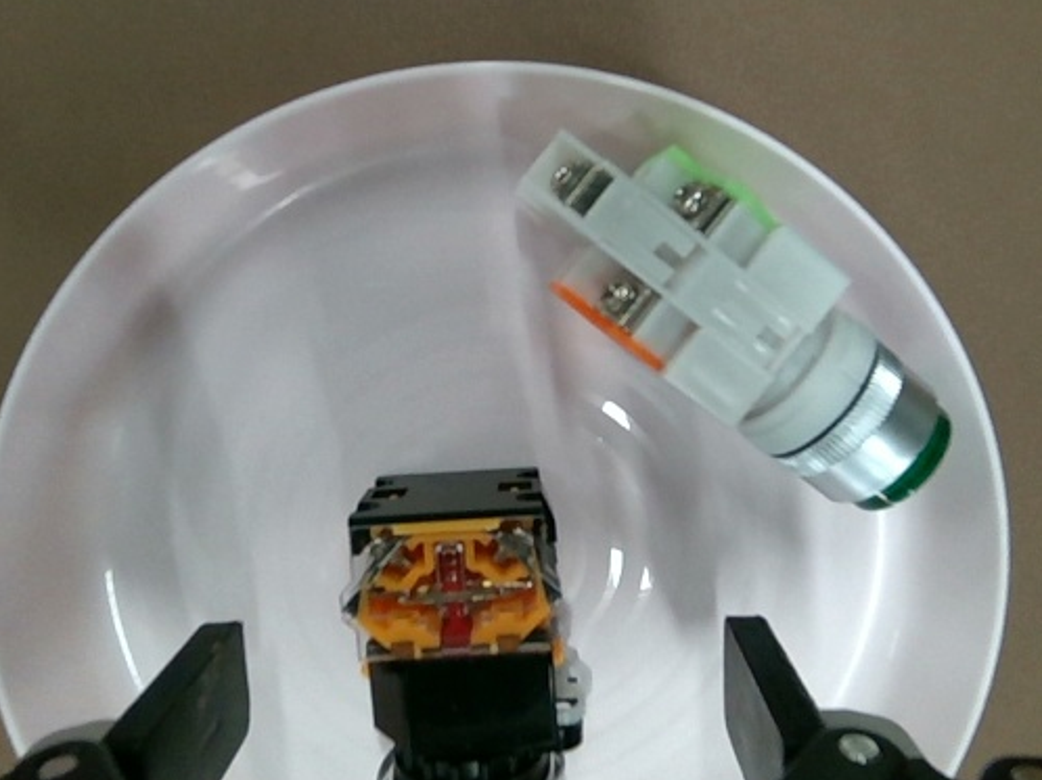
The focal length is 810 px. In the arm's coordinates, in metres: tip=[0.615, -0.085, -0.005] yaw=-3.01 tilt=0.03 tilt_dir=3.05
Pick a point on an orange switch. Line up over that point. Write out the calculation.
Orange switch: pixel (457, 620)
Where the gripper would land: (485, 632)
Error right in the picture ≈ -0.004 m
Error up in the picture ≈ 0.019 m
Picture right, in the arm's axes = (cos(yaw), sin(yaw)) = (cos(-3.01), sin(-3.01)) = (-0.991, -0.131)
Picture up, in the arm's axes = (-sin(yaw), cos(yaw)) = (0.131, -0.991)
Move = error right × picture right + error up × picture up = -0.004 × (-0.991, -0.131) + 0.019 × (0.131, -0.991) = (0.006, -0.018) m
New position = tip + move = (0.615, -0.085) + (0.006, -0.018) = (0.621, -0.103) m
Distance to move = √(0.006² + (-0.018)²) = 0.019 m
Lined up before moving (within 0.02 m)? 0.019 < 0.02, so yes
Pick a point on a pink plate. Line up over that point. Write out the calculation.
Pink plate: pixel (241, 400)
Where the gripper would land: (485, 632)
Error right in the picture ≈ -0.046 m
Error up in the picture ≈ 0.049 m
Picture right, in the arm's axes = (cos(yaw), sin(yaw)) = (cos(-3.01), sin(-3.01)) = (-0.991, -0.131)
Picture up, in the arm's axes = (-sin(yaw), cos(yaw)) = (0.131, -0.991)
Move = error right × picture right + error up × picture up = -0.046 × (-0.991, -0.131) + 0.049 × (0.131, -0.991) = (0.052, -0.043) m
New position = tip + move = (0.615, -0.085) + (0.052, -0.043) = (0.667, -0.128) m
Distance to move = √(0.052² + (-0.043)²) = 0.067 m
Lined up before moving (within 0.02 m)? 0.067 ≥ 0.02, so no
